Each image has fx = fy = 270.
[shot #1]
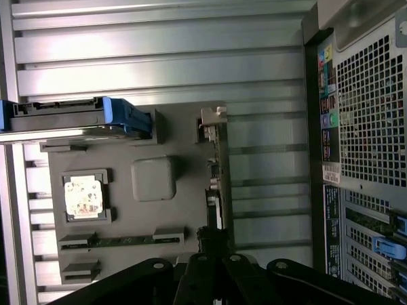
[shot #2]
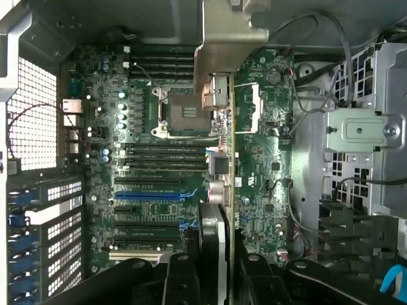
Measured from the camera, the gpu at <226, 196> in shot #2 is 14.0 centimeters away.
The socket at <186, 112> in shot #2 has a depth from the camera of 36.5 centimeters.
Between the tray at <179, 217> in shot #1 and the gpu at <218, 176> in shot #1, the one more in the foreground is the gpu.
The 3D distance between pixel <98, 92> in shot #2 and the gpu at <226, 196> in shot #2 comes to 29.1 centimeters.
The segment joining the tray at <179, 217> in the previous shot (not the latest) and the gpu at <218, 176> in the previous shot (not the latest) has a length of 10.0 centimeters.
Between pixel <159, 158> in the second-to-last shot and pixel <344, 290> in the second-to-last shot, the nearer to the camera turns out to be pixel <344, 290> in the second-to-last shot.
